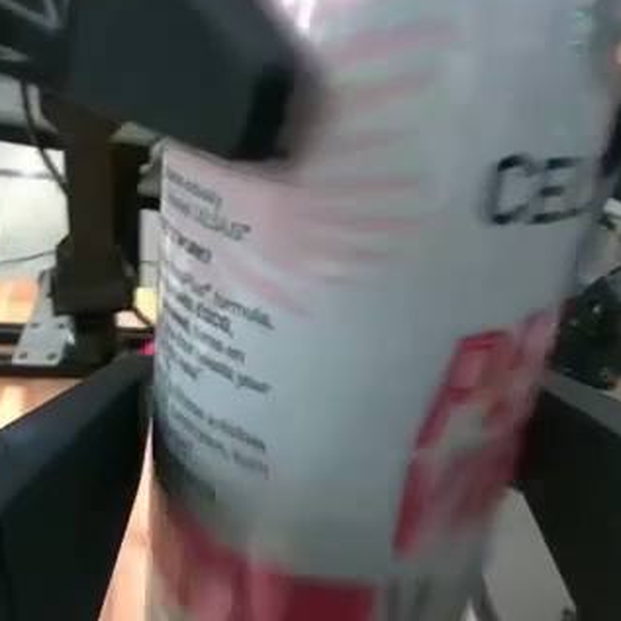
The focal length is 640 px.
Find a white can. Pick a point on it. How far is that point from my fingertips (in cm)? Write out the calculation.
Where the fingertips would meet: at (327, 385), depth ≈ 11.0 cm
White can: at (369, 259), depth ≈ 6.2 cm
Forward = object depth - fingertip depth = 6.2 - 11.0 = -4.8 cm
Right of the fingertips ≈ 0.0 cm
Down from the fingertips ≈ -2.0 cm
Straight-line distance = sqrt(forward^2 + right^2 + down^2) = sqrt((-4.8)^2 + 0.0^2 + (-2.0)^2) = 5.2 cm
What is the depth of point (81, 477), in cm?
7.5
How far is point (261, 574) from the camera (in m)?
0.078
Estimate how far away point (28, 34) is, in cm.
8.7
